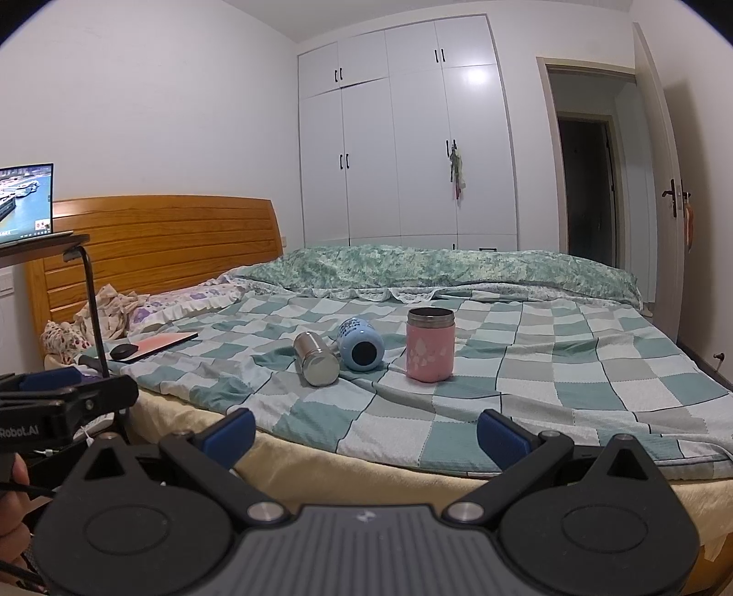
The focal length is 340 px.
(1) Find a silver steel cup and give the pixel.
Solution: column 315, row 358
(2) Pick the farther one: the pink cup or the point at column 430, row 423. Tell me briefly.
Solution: the pink cup
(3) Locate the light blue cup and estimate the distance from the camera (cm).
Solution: column 360, row 344, 60 cm
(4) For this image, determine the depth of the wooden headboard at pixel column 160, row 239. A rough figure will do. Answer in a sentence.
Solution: That's 145 cm.
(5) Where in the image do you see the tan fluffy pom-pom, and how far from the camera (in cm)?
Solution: I can't spot any tan fluffy pom-pom.
